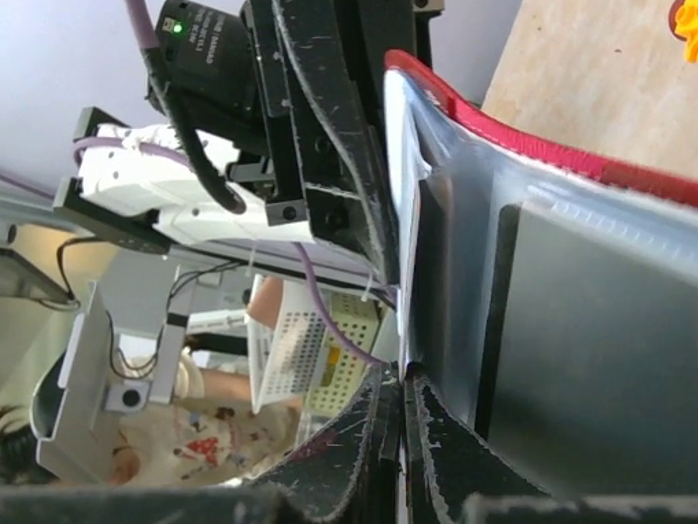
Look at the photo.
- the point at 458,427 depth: 10 centimeters
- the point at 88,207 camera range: 51 centimeters
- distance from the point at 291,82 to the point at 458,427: 17 centimeters
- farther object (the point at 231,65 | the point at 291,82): the point at 231,65
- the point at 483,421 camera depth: 14 centimeters
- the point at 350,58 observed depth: 22 centimeters
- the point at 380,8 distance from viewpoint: 22 centimeters
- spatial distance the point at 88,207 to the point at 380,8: 37 centimeters
